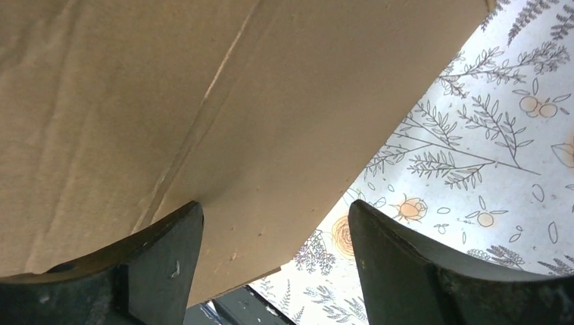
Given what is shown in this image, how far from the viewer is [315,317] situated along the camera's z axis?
299 millimetres

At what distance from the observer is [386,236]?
0.324 feet

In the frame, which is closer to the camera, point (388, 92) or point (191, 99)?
point (191, 99)

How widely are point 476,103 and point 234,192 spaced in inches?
6.71

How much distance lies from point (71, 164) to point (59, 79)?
0.092ft

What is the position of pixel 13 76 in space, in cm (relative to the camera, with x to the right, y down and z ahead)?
(-6.3, -2.0, 7.3)

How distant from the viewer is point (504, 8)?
20.8 centimetres

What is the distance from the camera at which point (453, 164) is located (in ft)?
0.749

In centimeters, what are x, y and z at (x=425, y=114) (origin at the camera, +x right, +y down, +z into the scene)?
(9.9, -3.4, 23.8)

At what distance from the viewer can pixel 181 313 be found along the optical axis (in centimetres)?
11.5

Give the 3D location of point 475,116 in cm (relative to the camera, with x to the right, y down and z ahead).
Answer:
(12.5, -3.1, 22.0)

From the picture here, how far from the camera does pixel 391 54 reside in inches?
6.76

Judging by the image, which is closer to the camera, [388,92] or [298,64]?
[298,64]

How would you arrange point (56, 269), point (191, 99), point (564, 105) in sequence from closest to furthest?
1. point (56, 269)
2. point (191, 99)
3. point (564, 105)

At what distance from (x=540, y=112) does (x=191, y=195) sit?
0.208 meters

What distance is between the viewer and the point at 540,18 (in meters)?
0.199

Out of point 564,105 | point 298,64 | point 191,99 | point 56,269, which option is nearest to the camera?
point 56,269

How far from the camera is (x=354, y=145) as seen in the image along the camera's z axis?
0.220 meters

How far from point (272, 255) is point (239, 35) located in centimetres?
19.3

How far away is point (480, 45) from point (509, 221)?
4.55 inches

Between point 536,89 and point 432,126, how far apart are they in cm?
6.2

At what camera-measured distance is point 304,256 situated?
30.3cm

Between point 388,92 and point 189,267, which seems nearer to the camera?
point 189,267
